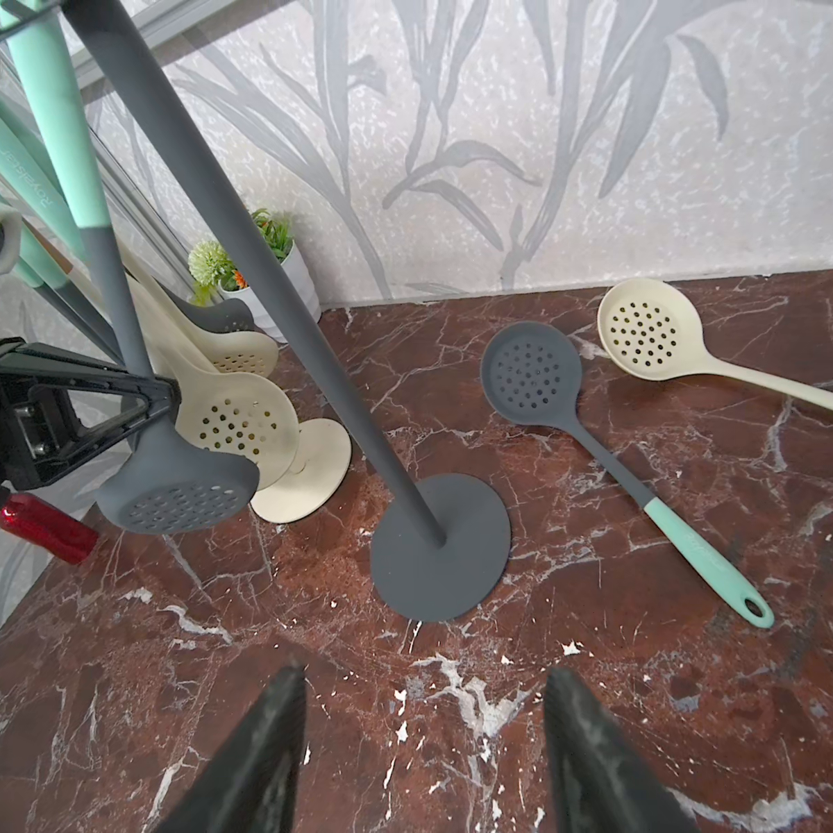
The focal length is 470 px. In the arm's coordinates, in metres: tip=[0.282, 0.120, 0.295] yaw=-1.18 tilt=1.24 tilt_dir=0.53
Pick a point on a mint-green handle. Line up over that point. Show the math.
Mint-green handle: pixel (706, 559)
Spot straight below the gripper: (592, 826)
Offset right in the picture ≈ 0.115 m
Offset up in the picture ≈ 0.138 m
Picture right, in the arm's axes = (cos(yaw), sin(yaw)) = (cos(-1.18), sin(-1.18)) = (0.381, -0.925)
Picture up, in the arm's axes = (-sin(yaw), cos(yaw)) = (0.925, 0.381)
Move = offset right * picture right + offset up * picture up = 0.115 * (0.381, -0.925) + 0.138 * (0.925, 0.381) = (0.171, -0.054) m
New position = tip + move = (0.282, 0.120) + (0.171, -0.054) = (0.453, 0.066) m
Distance to move = sqrt(0.171^2 + (-0.054)^2) = 0.179 m
Lined up to begin with (within 0.02 m)? 0.179 >= 0.02, so no
